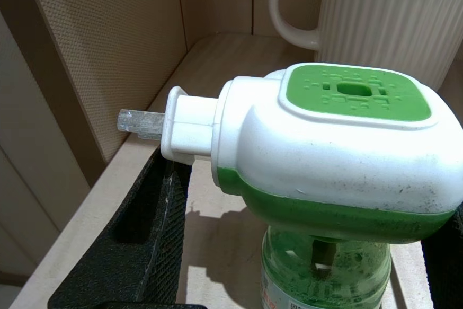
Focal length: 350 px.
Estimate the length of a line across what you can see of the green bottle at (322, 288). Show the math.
Physical size ≈ 3.6 cm
Edge pixels: (261, 279), (382, 298)
Apparent size = √((382 - 261)² + (298 - 279)²) = 122 px
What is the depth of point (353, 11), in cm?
19.1
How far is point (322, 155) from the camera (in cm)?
6.4
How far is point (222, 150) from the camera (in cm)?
7.2
